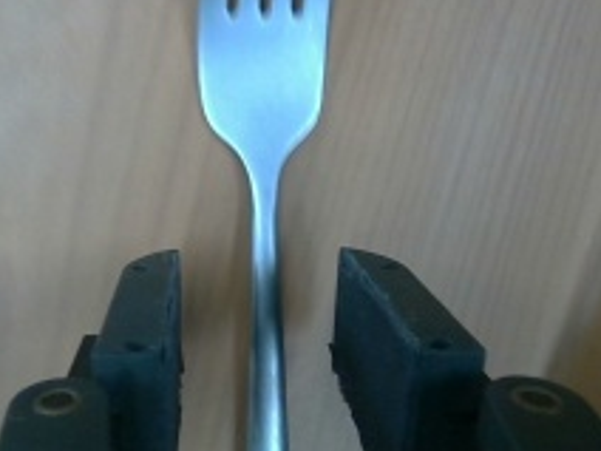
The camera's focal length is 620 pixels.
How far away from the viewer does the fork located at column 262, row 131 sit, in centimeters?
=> 11.6 centimeters
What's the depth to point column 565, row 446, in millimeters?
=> 64 millimeters
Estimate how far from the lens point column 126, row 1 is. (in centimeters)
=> 11.3 centimeters
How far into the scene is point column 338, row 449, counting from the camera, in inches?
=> 5.0 inches
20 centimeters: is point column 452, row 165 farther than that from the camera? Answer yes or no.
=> No
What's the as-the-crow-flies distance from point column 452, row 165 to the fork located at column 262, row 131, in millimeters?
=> 39 millimeters
